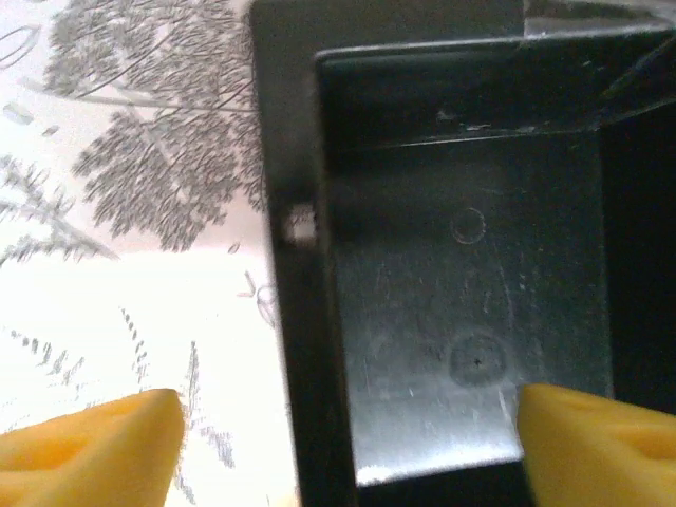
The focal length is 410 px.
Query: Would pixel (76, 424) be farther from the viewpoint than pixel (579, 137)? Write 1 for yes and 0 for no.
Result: 0
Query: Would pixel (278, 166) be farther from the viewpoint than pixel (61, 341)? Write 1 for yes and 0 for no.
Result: 0
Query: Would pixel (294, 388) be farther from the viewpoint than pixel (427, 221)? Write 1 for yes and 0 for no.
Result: 0
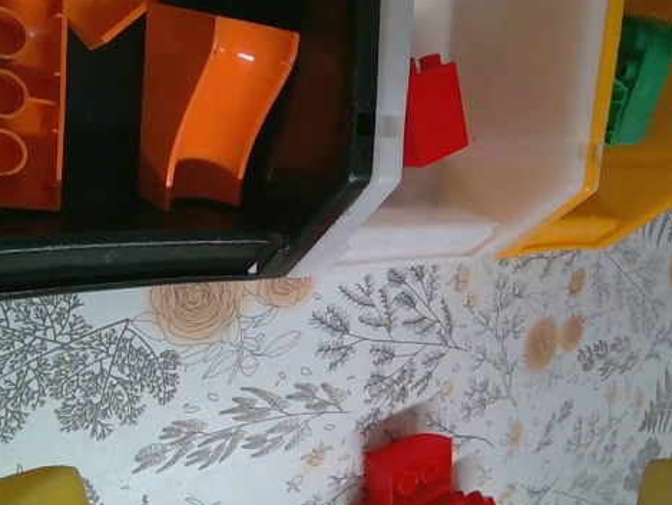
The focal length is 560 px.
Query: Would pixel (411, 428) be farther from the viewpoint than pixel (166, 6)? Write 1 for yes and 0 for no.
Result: 1
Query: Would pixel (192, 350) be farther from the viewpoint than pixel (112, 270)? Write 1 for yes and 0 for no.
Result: 1
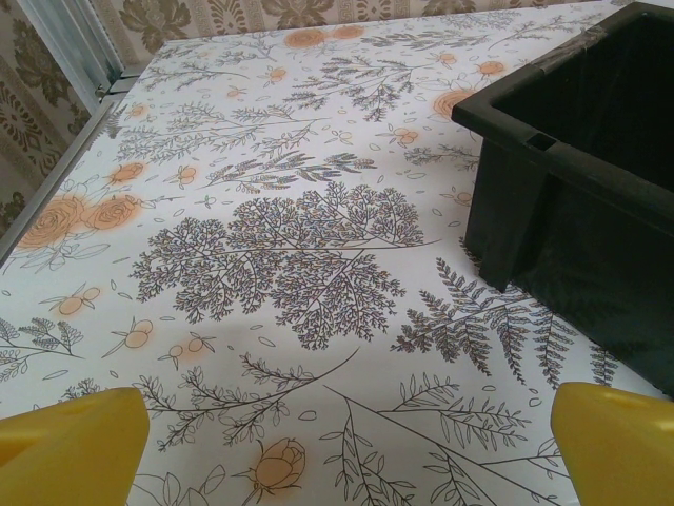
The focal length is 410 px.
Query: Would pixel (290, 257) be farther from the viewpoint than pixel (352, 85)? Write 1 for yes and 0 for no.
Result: 0
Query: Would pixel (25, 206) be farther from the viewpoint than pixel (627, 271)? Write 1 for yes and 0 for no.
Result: 1
